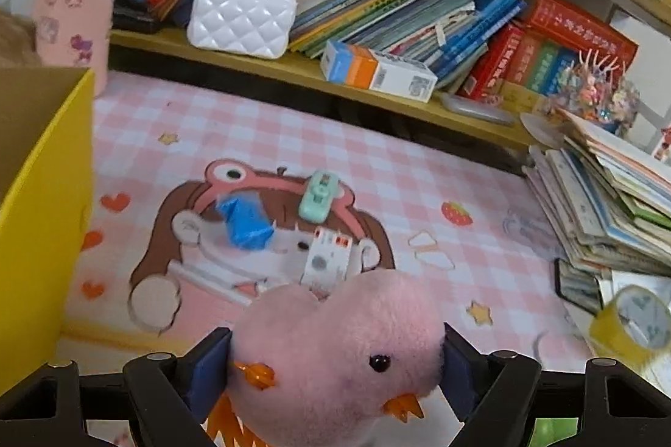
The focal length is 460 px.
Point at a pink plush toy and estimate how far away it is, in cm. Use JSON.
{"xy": [313, 374], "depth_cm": 11.7}
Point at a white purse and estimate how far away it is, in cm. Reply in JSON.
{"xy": [249, 19], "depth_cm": 50.3}
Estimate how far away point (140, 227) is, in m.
0.324
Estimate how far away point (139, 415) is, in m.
0.073
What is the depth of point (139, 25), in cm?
50.9
